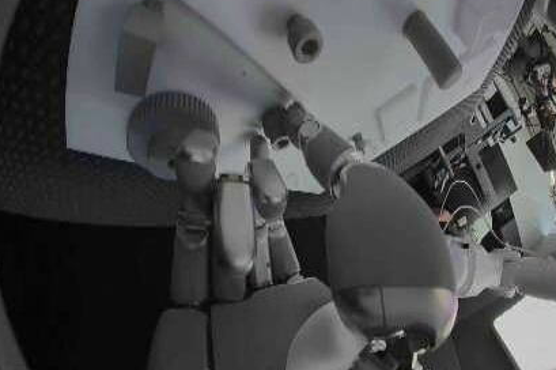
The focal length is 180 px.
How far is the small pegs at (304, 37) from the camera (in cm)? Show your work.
Real size ~ 1.6 cm
Opposite edges: (304, 17), (304, 63)
Size in pixels = 63 - 17 = 46 px
Depth = focal length * real size / size in pixels = 180 * 1.6 / 46 = 6.3 cm
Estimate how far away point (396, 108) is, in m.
0.188
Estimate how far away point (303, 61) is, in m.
0.070
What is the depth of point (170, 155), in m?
0.091
